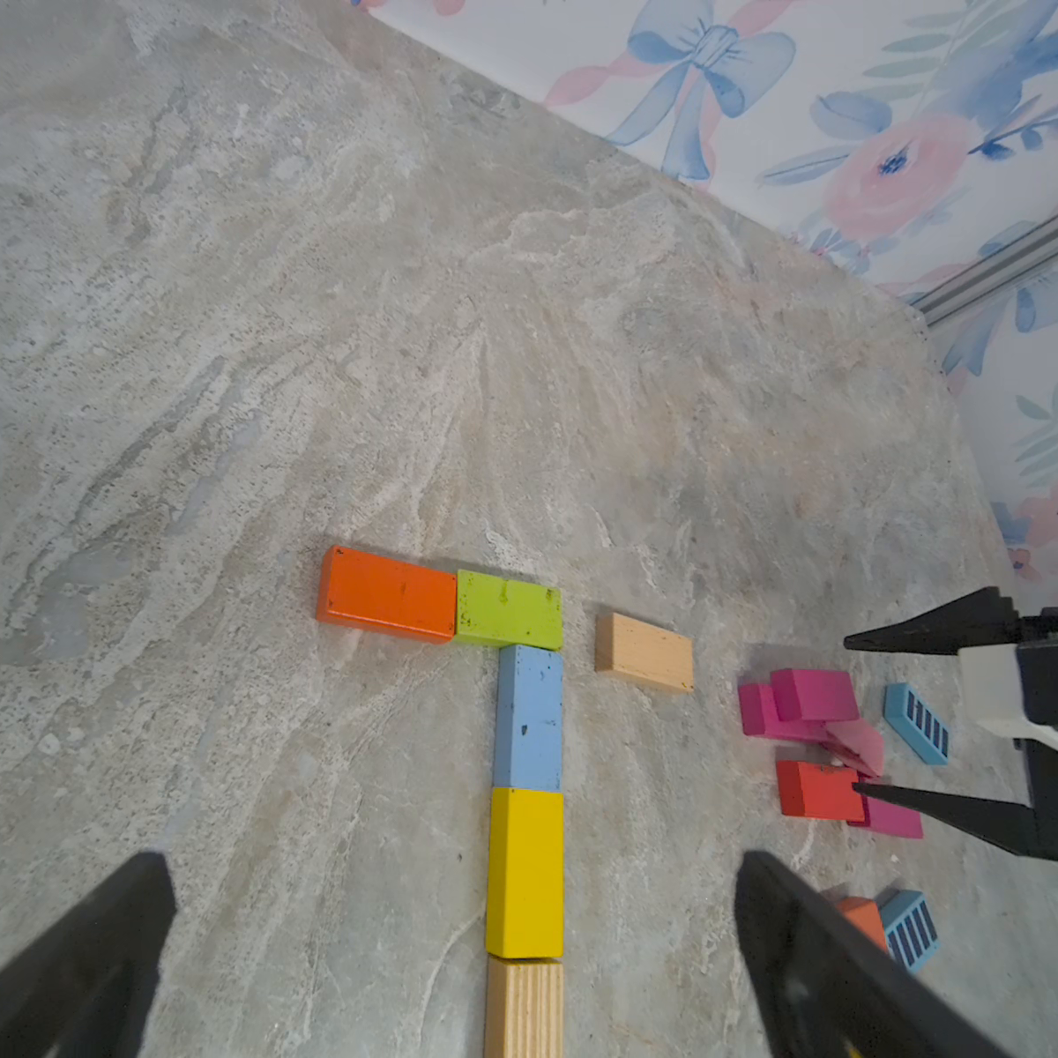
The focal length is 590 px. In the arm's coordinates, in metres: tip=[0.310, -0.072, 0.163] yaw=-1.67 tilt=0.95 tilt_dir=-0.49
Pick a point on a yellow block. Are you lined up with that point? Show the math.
Yellow block: at (524, 879)
Going straight down, the gripper lands at: (264, 830)
Gap right in the image ≈ 0.105 m
Gap up in the image ≈ -0.020 m
Image right, in the arm's axes = (cos(yaw), sin(yaw)) = (cos(-1.67), sin(-1.67)) = (-0.099, -0.995)
Image up, in the arm's axes = (-sin(yaw), cos(yaw)) = (0.995, -0.099)
Move = gap right * image right + gap up * image up = 0.105 * (-0.099, -0.995) + (-0.020) * (0.995, -0.099) = (-0.030, -0.102) m
New position = tip + move = (0.310, -0.072) + (-0.030, -0.102) = (0.280, -0.174) m
Length of the move = sqrt((-0.030)^2 + (-0.102)^2) = 0.106 m
Lined up (within 0.02 m)? 0.106 >= 0.02, so no
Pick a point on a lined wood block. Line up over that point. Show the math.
Lined wood block: at (641, 651)
Going straight down, the gripper lands at: (264, 830)
Gap right in the image ≈ 0.186 m
Gap up in the image ≈ 0.077 m
Image right, in the arm's axes = (cos(yaw), sin(yaw)) = (cos(-1.67), sin(-1.67)) = (-0.099, -0.995)
Image up, in the arm's axes = (-sin(yaw), cos(yaw)) = (0.995, -0.099)
Move = gap right * image right + gap up * image up = 0.186 * (-0.099, -0.995) + 0.077 * (0.995, -0.099) = (0.058, -0.193) m
New position = tip + move = (0.310, -0.072) + (0.058, -0.193) = (0.368, -0.265) m
Length of the move = sqrt(0.058^2 + (-0.193)^2) = 0.202 m
Lined up before the move (within 0.02 m)? 0.202 >= 0.02, so no
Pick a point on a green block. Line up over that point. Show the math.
Green block: at (506, 611)
Going straight down, the gripper lands at: (264, 830)
Gap right in the image ≈ 0.100 m
Gap up in the image ≈ 0.087 m
Image right, in the arm's axes = (cos(yaw), sin(yaw)) = (cos(-1.67), sin(-1.67)) = (-0.099, -0.995)
Image up, in the arm's axes = (-sin(yaw), cos(yaw)) = (0.995, -0.099)
Move = gap right * image right + gap up * image up = 0.100 * (-0.099, -0.995) + 0.087 * (0.995, -0.099) = (0.077, -0.108) m
New position = tip + move = (0.310, -0.072) + (0.077, -0.108) = (0.387, -0.180) m
Length of the move = sqrt(0.077^2 + (-0.108)^2) = 0.133 m
Lined up before the move (within 0.02 m)? 0.133 >= 0.02, so no
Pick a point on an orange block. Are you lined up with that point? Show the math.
Orange block: at (389, 597)
Going straight down, the gripper lands at: (264, 830)
Gap right in the image ≈ 0.040 m
Gap up in the image ≈ 0.085 m
Image right, in the arm's axes = (cos(yaw), sin(yaw)) = (cos(-1.67), sin(-1.67)) = (-0.099, -0.995)
Image up, in the arm's axes = (-sin(yaw), cos(yaw)) = (0.995, -0.099)
Move = gap right * image right + gap up * image up = 0.040 * (-0.099, -0.995) + 0.085 * (0.995, -0.099) = (0.081, -0.048) m
New position = tip + move = (0.310, -0.072) + (0.081, -0.048) = (0.391, -0.120) m
Length of the move = sqrt(0.081^2 + (-0.048)^2) = 0.094 m
Lined up (within 0.02 m)? 0.094 >= 0.02, so no
